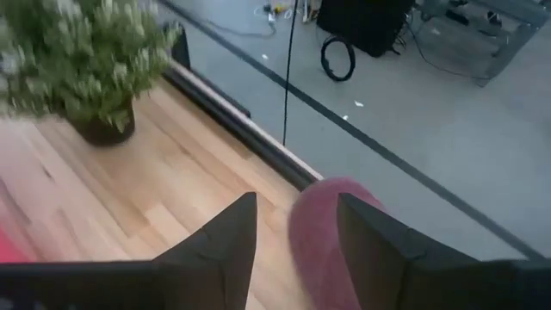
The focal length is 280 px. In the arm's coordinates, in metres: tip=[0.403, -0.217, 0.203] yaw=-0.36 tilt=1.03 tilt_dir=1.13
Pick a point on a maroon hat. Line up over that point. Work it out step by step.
Maroon hat: pixel (323, 232)
Spot straight below the gripper: (257, 308)
Error right in the image ≈ 0.068 m
Error up in the image ≈ 0.072 m
Image right, in the arm's axes = (cos(yaw), sin(yaw)) = (cos(-0.36), sin(-0.36)) = (0.936, -0.352)
Image up, in the arm's axes = (-sin(yaw), cos(yaw)) = (0.352, 0.936)
Move = error right * image right + error up * image up = 0.068 * (0.936, -0.352) + 0.072 * (0.352, 0.936) = (0.089, 0.043) m
Goal = tip + move = (0.403, -0.217) + (0.089, 0.043) = (0.492, -0.174) m
Distance to move = sqrt(0.089^2 + 0.043^2) = 0.099 m
Lined up already (within 0.02 m)? 0.099 >= 0.02, so no
